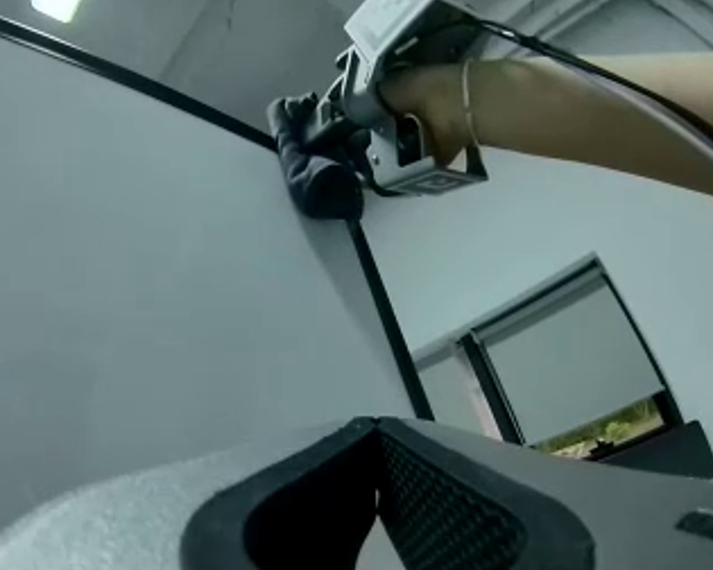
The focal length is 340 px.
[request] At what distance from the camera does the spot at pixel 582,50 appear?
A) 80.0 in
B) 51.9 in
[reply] B
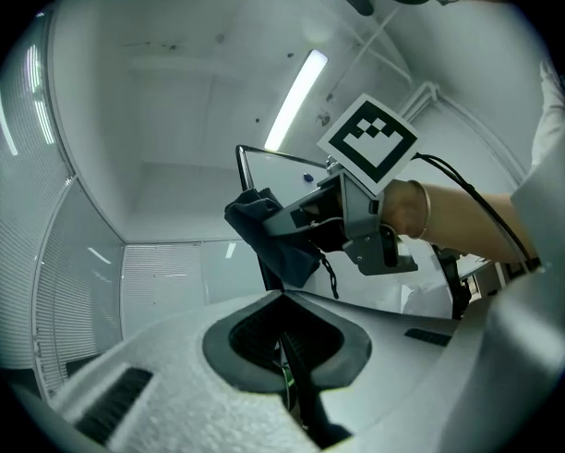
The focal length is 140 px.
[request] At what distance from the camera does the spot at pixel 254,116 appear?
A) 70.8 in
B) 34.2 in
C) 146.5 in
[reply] A
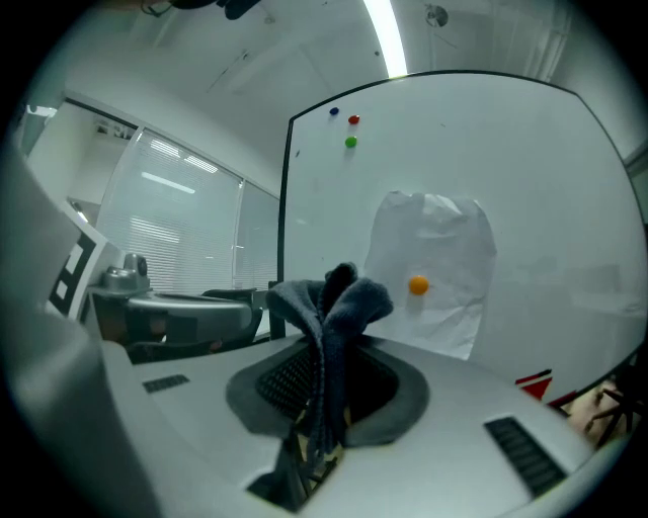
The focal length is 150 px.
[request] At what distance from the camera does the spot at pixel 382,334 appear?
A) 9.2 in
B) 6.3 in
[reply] A
